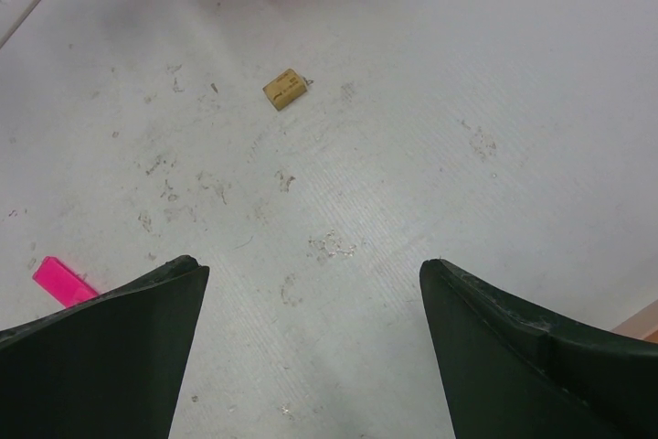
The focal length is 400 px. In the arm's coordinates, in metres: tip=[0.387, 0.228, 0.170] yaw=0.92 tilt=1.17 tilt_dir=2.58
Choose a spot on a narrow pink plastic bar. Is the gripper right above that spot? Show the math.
Narrow pink plastic bar: pixel (54, 276)
Where the gripper would land: (358, 303)
Error right in the picture ≈ -0.273 m
Error up in the picture ≈ 0.026 m
Picture right, in the arm's axes = (cos(yaw), sin(yaw)) = (cos(0.92), sin(0.92)) = (0.606, 0.796)
Picture up, in the arm's axes = (-sin(yaw), cos(yaw)) = (-0.796, 0.606)
Move = error right * picture right + error up * picture up = -0.273 * (0.606, 0.796) + 0.026 * (-0.796, 0.606) = (-0.186, -0.202) m
Target = tip + move = (0.387, 0.228) + (-0.186, -0.202) = (0.201, 0.026) m
Length of the move = sqrt((-0.186)^2 + (-0.202)^2) = 0.275 m
Lined up (within 0.02 m)? 0.275 >= 0.02, so no
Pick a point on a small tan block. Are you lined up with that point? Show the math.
Small tan block: pixel (288, 87)
Where the gripper would land: (358, 303)
Error right in the picture ≈ -0.054 m
Error up in the picture ≈ 0.184 m
Picture right, in the arm's axes = (cos(yaw), sin(yaw)) = (cos(0.92), sin(0.92)) = (0.606, 0.796)
Picture up, in the arm's axes = (-sin(yaw), cos(yaw)) = (-0.796, 0.606)
Move = error right * picture right + error up * picture up = -0.054 * (0.606, 0.796) + 0.184 * (-0.796, 0.606) = (-0.179, 0.069) m
Target = tip + move = (0.387, 0.228) + (-0.179, 0.069) = (0.208, 0.297) m
Length of the move = sqrt((-0.179)^2 + 0.069^2) = 0.192 m
Lined up (within 0.02 m)? 0.192 >= 0.02, so no
